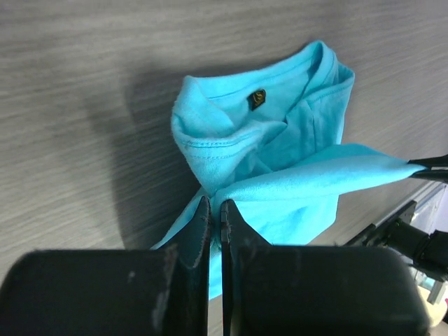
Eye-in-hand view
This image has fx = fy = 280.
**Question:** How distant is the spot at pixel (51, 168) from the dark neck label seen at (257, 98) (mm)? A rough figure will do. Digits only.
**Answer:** 163

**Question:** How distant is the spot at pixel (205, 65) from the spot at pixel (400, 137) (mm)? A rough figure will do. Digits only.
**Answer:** 403

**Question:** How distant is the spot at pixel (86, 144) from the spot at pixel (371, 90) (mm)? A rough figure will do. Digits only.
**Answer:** 341

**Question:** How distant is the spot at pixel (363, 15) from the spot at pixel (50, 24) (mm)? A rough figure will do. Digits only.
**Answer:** 295

